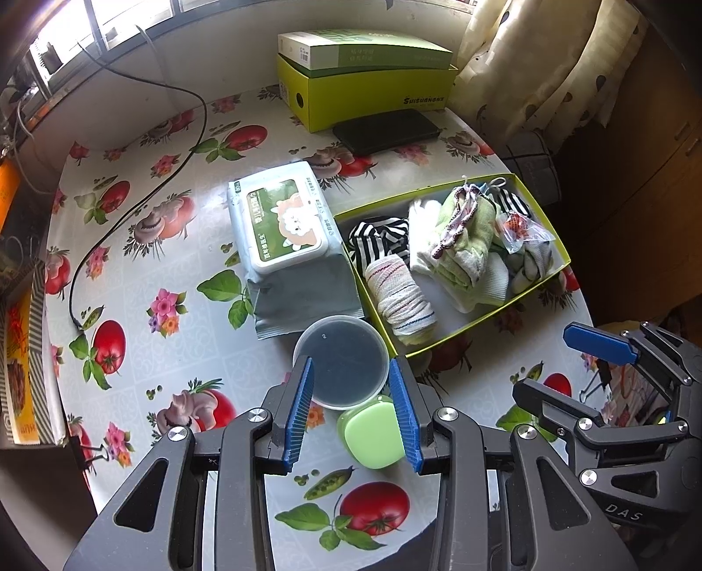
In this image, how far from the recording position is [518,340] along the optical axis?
0.27m

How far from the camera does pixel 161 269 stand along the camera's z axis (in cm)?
26.4

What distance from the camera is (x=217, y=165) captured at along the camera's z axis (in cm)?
32.0

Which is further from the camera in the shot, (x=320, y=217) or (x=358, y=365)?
(x=320, y=217)

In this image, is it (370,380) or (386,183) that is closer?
(370,380)

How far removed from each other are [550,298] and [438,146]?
0.913 ft

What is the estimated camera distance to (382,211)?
0.28 meters

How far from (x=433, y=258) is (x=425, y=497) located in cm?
23.3

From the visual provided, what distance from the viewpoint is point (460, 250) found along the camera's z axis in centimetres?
19.9

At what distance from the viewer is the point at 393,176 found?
327 millimetres

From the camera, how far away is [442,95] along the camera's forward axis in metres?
0.37

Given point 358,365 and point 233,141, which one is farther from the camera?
point 233,141

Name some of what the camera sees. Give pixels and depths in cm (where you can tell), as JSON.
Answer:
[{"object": "rolled white cloth", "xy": [402, 303], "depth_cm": 22.3}, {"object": "round clear tub", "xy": [341, 360]}, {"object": "lime shoebox", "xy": [377, 95], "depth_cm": 32.7}, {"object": "black flat case", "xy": [386, 130], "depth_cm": 34.9}, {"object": "black cable", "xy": [133, 207]}, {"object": "shallow yellow-green box", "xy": [483, 314]}]

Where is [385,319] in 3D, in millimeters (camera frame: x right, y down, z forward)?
(32, 22, 233)

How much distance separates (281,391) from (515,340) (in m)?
0.28

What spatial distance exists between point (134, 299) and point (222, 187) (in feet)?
0.60

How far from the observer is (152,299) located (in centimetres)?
25.2

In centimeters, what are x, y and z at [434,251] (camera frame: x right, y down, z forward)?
(6.7, -3.4, 20.3)
